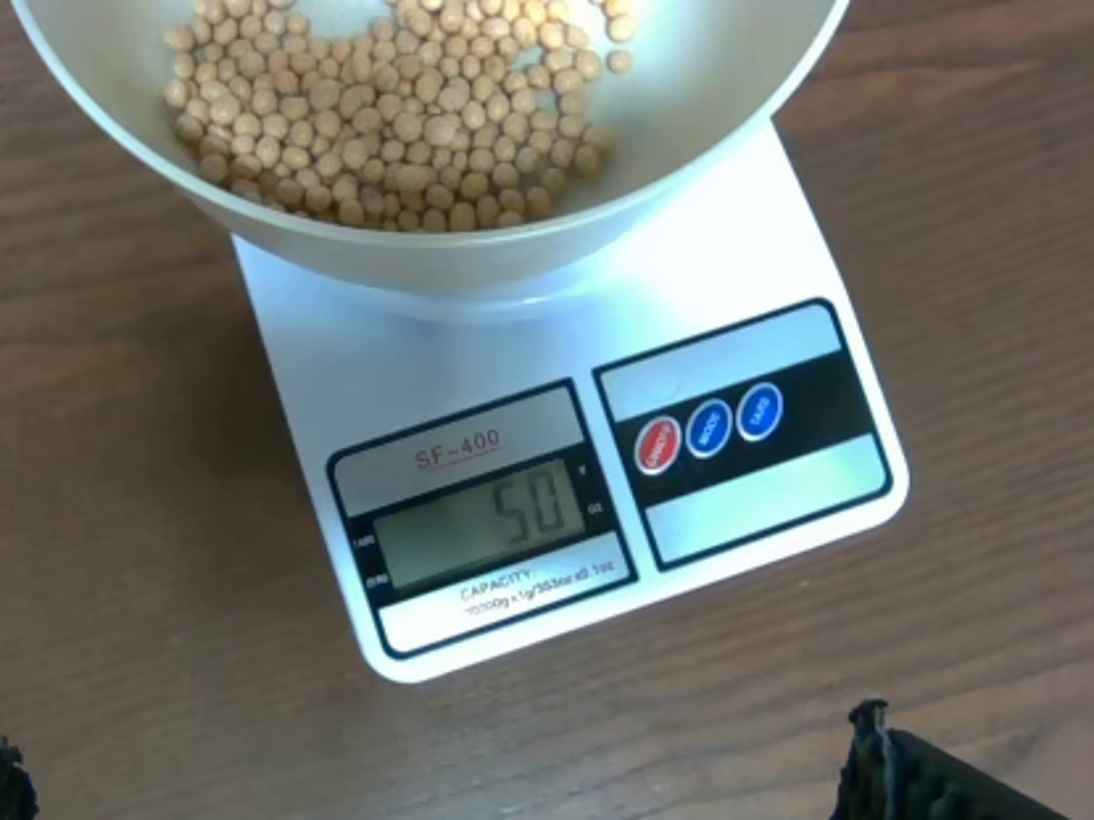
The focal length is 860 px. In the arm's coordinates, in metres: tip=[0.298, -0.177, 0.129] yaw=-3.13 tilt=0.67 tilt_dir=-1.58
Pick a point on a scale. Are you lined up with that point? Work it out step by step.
Scale: at (594, 436)
Where the gripper would land, going straight down: (420, 710)
Offset right in the image ≈ 0.045 m
Offset up in the image ≈ 0.069 m
Image right, in the arm's axes = (cos(yaw), sin(yaw)) = (cos(-3.13), sin(-3.13)) = (-1.000, -0.012)
Image up, in the arm's axes = (-sin(yaw), cos(yaw)) = (0.012, -1.000)
Move = offset right × image right + offset up × image up = 0.045 × (-1.000, -0.012) + 0.069 × (0.012, -1.000) = (-0.044, -0.070) m
Goal = tip + move = (0.298, -0.177) + (-0.044, -0.070) = (0.254, -0.247) m
Distance to move = √((-0.044)² + (-0.070)²) = 0.083 m
Lined up (within 0.02 m)? 0.083 ≥ 0.02, so no
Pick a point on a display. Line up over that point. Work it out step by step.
Display: at (499, 518)
Where the gripper would land, going straight down: (420, 710)
Offset right in the image ≈ 0.020 m
Offset up in the image ≈ 0.049 m
Image right, in the arm's axes = (cos(yaw), sin(yaw)) = (cos(-3.13), sin(-3.13)) = (-1.000, -0.012)
Image up, in the arm's axes = (-sin(yaw), cos(yaw)) = (0.012, -1.000)
Move = offset right × image right + offset up × image up = 0.020 × (-1.000, -0.012) + 0.049 × (0.012, -1.000) = (-0.019, -0.049) m
Goal = tip + move = (0.298, -0.177) + (-0.019, -0.049) = (0.279, -0.226) m
Distance to move = √((-0.019)² + (-0.049)²) = 0.053 m
Already lined up (within 0.02 m)? 0.053 ≥ 0.02, so no
